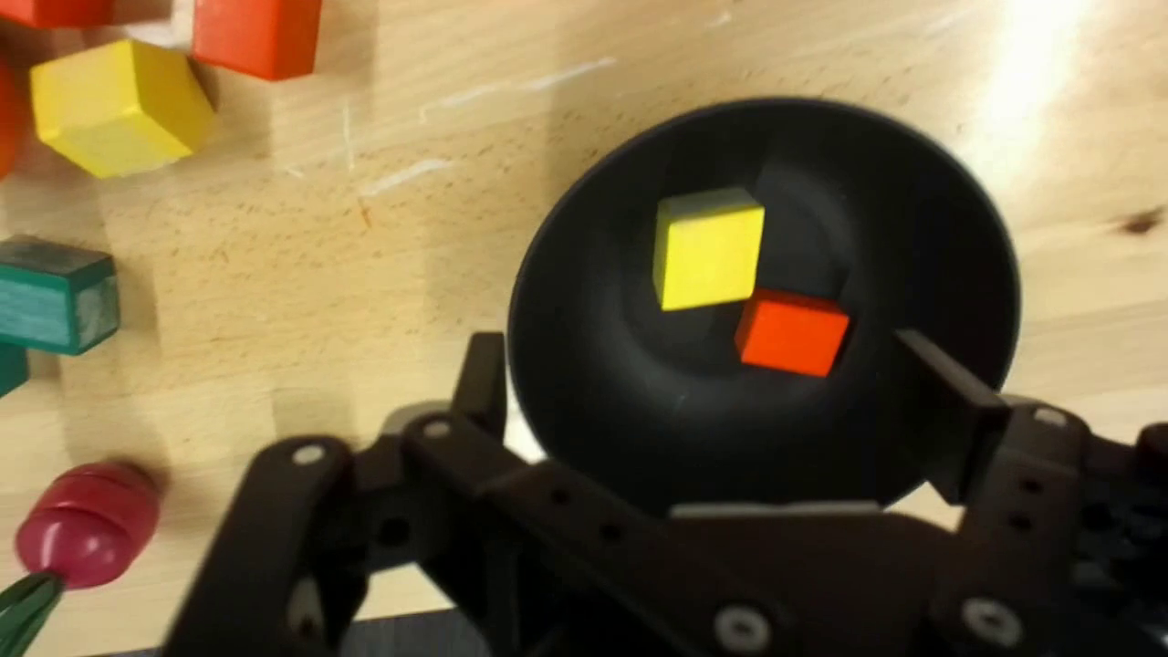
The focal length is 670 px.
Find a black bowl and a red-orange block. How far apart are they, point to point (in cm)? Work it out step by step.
Black bowl: at (585, 374), depth ≈ 27.9 cm
Red-orange block: at (791, 340), depth ≈ 27.2 cm
Offset in the image plane ≈ 8.5 cm
Depth offset = 27.9 − 27.2 = 0.7 cm
Straight-line distance = √(offset in the image plane² + depth offset²) = √(8.5² + 0.7²) = 8.5 cm
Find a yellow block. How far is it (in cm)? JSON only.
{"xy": [712, 255], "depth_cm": 23.5}
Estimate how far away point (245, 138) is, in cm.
26.6
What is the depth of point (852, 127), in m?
0.204
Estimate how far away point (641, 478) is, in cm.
27.4
